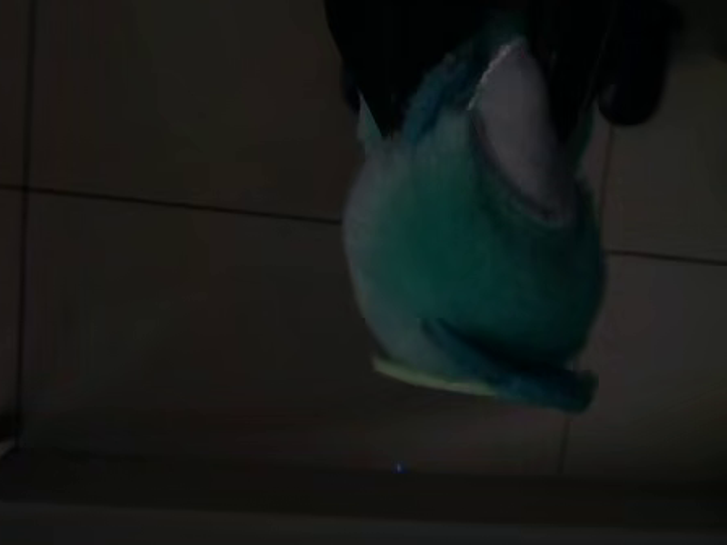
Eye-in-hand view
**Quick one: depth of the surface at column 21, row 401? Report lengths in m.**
0.718 m.

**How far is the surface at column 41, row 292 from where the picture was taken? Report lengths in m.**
0.700 m.

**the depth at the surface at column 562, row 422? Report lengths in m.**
0.727 m.

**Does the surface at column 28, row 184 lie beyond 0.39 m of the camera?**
Yes.

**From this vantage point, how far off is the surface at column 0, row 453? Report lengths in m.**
0.729 m.

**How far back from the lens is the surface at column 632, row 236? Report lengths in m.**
0.681 m.

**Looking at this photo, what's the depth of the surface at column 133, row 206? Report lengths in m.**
0.685 m.

